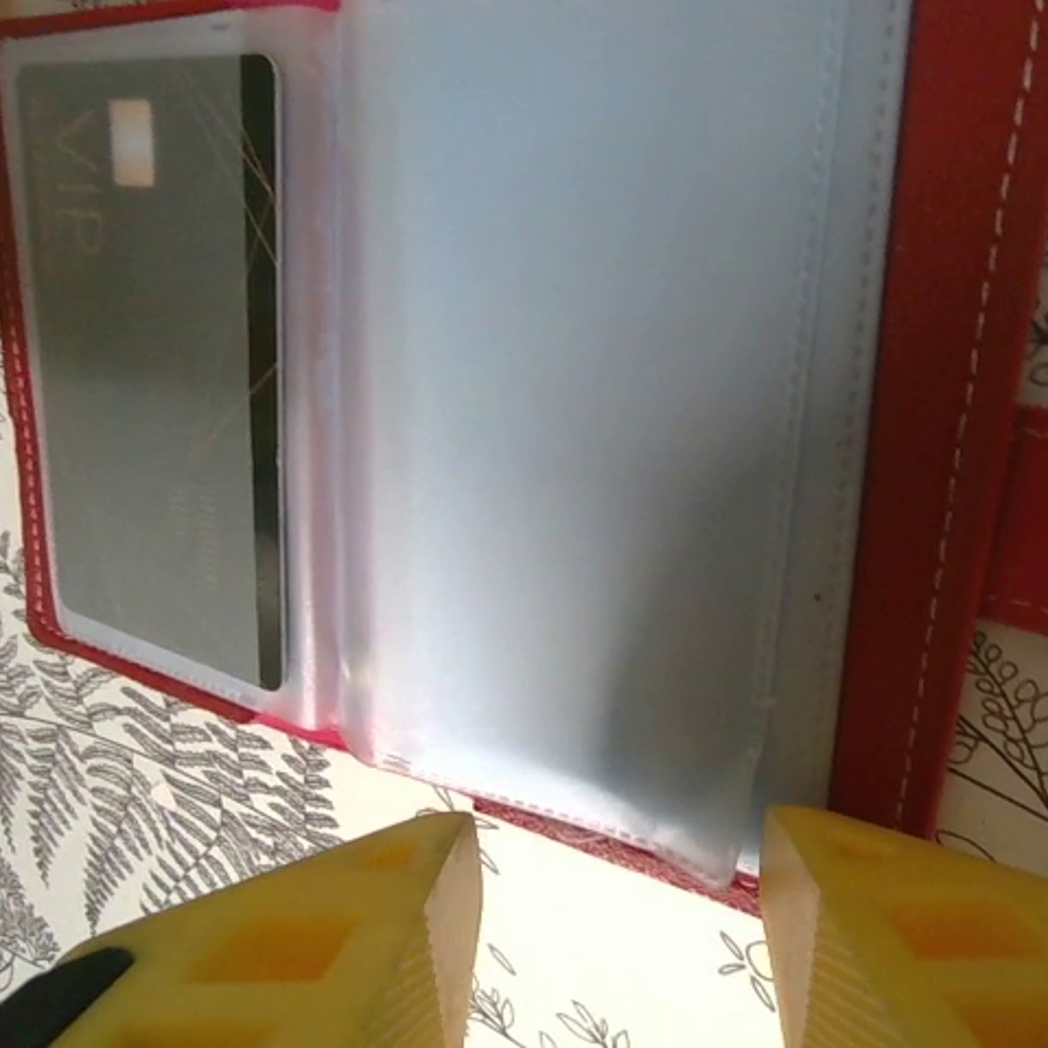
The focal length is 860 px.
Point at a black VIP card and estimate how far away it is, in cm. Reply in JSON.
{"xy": [149, 156], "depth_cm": 11.6}
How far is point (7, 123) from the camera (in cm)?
13.0
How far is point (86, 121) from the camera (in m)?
0.121
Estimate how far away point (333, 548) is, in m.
0.118
